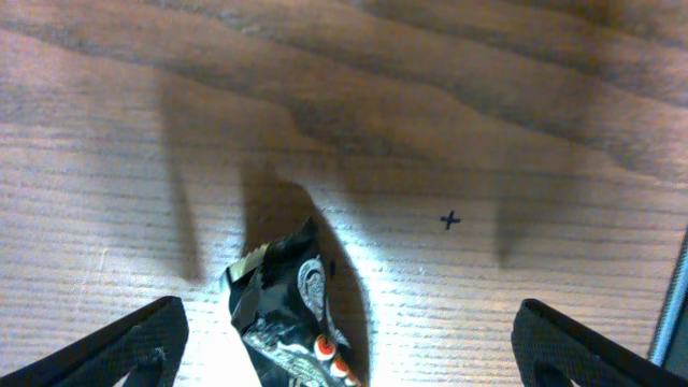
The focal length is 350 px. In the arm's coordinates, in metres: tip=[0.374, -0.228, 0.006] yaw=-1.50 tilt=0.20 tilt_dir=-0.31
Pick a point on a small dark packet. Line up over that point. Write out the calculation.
Small dark packet: pixel (295, 342)
Going straight down, the gripper lands at: (340, 289)
Gap right in the image ≈ -0.012 m
Gap up in the image ≈ 0.001 m
Image right, in the arm's axes = (cos(yaw), sin(yaw)) = (cos(-1.50), sin(-1.50)) = (0.071, -0.997)
Image up, in the arm's axes = (-sin(yaw), cos(yaw)) = (0.997, 0.071)
Move = gap right × image right + gap up × image up = -0.012 × (0.071, -0.997) + 0.001 × (0.997, 0.071) = (0.000, 0.012) m
Goal = tip + move = (0.374, -0.228) + (0.000, 0.012) = (0.374, -0.216) m
Length of the move = √(0.000² + 0.012²) = 0.012 m
Lined up to begin with (within 0.02 m)? 0.012 < 0.02, so yes
